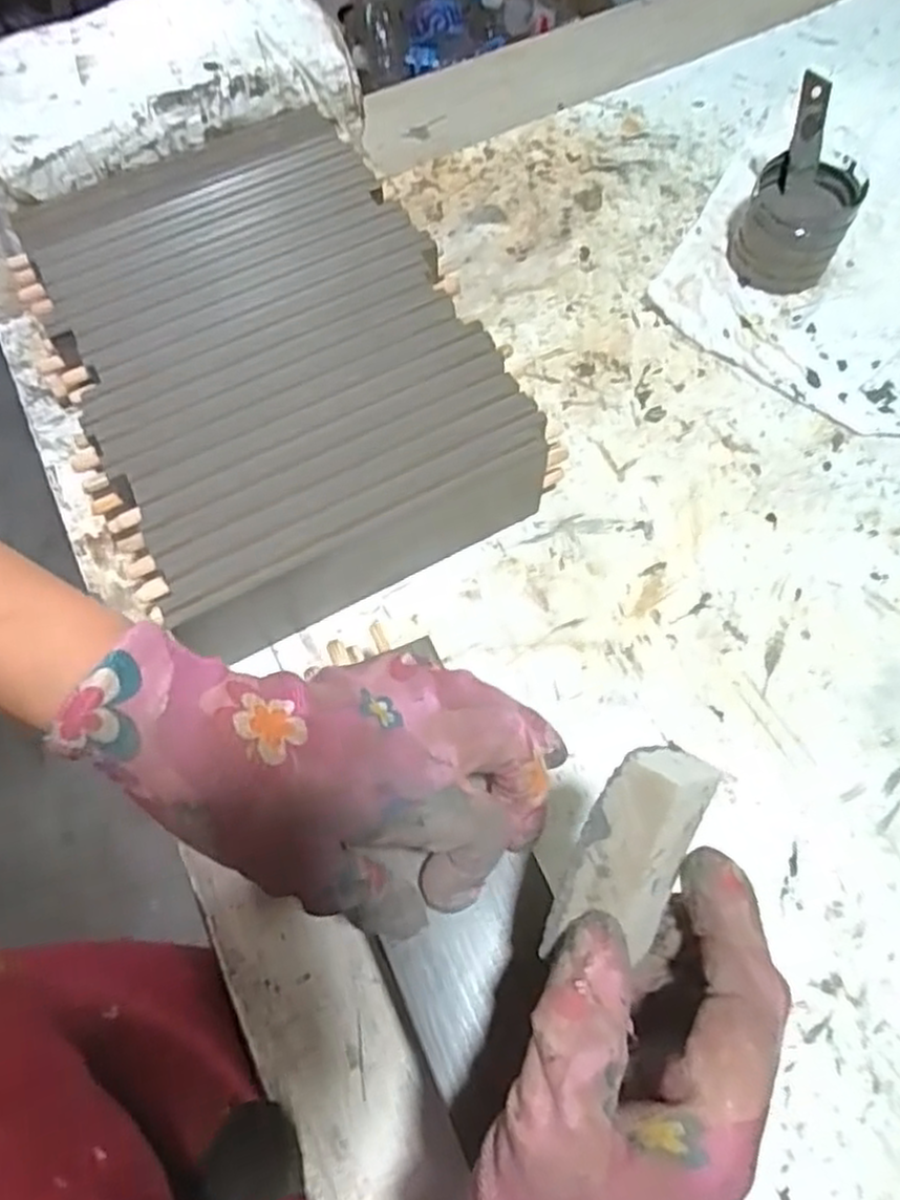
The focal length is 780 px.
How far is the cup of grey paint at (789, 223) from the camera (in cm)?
48.6
